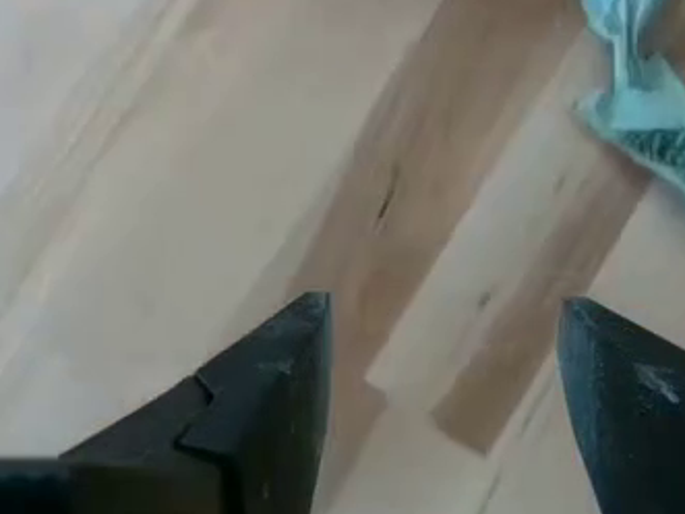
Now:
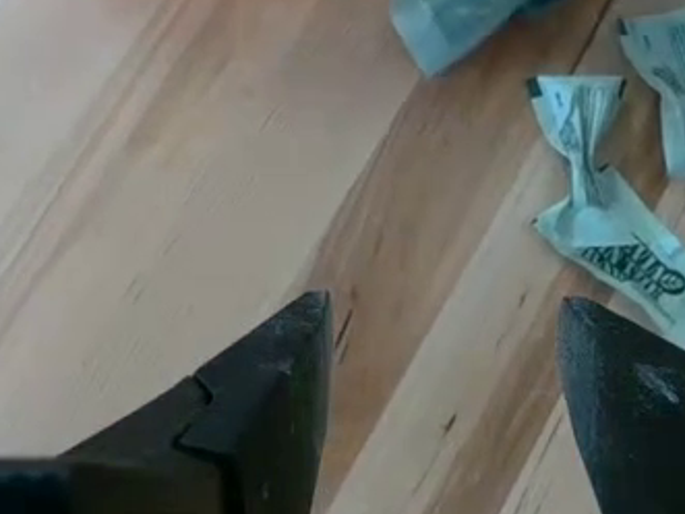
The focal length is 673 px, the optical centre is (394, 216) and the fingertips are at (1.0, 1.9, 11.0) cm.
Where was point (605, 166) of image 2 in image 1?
[650, 53]
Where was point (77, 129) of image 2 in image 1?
[139, 11]
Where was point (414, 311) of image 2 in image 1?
[454, 190]
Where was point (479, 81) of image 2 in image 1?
out of view
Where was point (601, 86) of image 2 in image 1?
out of view
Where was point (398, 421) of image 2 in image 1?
[436, 293]
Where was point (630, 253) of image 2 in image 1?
[671, 140]
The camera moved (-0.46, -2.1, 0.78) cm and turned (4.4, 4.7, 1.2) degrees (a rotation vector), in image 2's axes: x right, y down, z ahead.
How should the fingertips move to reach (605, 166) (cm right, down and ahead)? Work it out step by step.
Same point in image 1: (650, 53)
Lens distortion: small
Without the rotation = (650, 53) rotated by (-4.4, -4.7, -1.2) degrees = (582, 106)
Disparity in y = 106 − 166 = -60 px
Pixels from centre = 106 − 216 = -110 px
Depth = (focal length × move down − pixels from centre × move ahead) / disparity = (673 × (-2.1) − (-110) × 0.78) / (-60) = (-1413.3 − (-85.8)) / (-60) = -1327.5 / (-60) = 22.1 cm
Right of the camera = (x − centre x) × depth / focal length = (605 − 394) × 22.1 / 673 = 6.9 cm
Down from the camera = (y − centre y) × depth / focal length = (166 − 216) × 22.1 / 673 = -1.6 cm
Offset = (right, down, depth) − fingertips = (6.9, -1.6, 22.1) − (1.0, 1.9, 11.0) = (5.9, -3.5, 11.1) cm
Between the fingers? no
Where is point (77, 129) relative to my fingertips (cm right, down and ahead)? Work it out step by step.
Same point in image 1: (139, 11)
Lens distortion: small
Without the rotation = (139, 11) rotated by (-4.4, -4.7, -1.2) degrees = (76, 66)
Disparity in y = 66 − 129 = -63 px
Pixels from centre = 66 − 216 = -150 px
Depth = (focal length × move down − pixels from centre × move ahead) / disparity = (673 × (-2.1) − (-150) × 0.78) / (-63) = (-1413.3 − (-117)) / (-63) = -1296.3 / (-63) = 20.6 cm
Right of the camera = (x − centre x) × depth / focal length = (77 − 394) × 20.6 / 673 = -9.7 cm
Down from the camera = (y − centre y) × depth / focal length = (129 − 216) × 20.6 / 673 = -2.7 cm
Offset = (right, down, depth) − fingertips = (-9.7, -2.7, 20.6) − (1.0, 1.9, 11.0) = (-10.7, -4.6, 9.6) cm
Between the fingers? no
